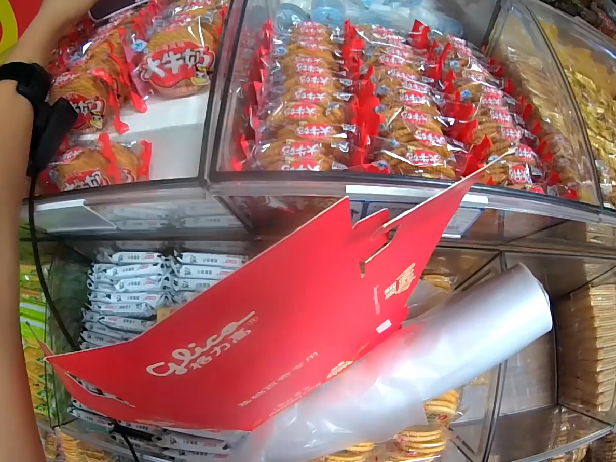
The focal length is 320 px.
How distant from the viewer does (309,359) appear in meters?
0.231

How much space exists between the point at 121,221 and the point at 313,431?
0.369 metres

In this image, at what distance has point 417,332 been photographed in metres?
0.301

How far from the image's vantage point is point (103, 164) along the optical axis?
9.42 inches

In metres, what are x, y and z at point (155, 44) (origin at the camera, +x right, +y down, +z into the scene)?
(-0.128, -0.168, 0.222)

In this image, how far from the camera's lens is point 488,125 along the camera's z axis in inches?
10.11

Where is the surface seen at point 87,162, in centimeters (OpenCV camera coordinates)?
(-19.5, -6.8, 23.3)

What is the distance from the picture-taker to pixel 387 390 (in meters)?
0.277

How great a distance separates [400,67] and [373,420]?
0.365 m

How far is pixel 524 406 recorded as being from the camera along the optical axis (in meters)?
0.454

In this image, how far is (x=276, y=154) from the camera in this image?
0.244 metres

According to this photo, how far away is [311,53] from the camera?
307mm

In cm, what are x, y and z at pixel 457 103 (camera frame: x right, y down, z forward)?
(14.3, -12.5, 26.6)

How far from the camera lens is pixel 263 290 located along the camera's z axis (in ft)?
0.403
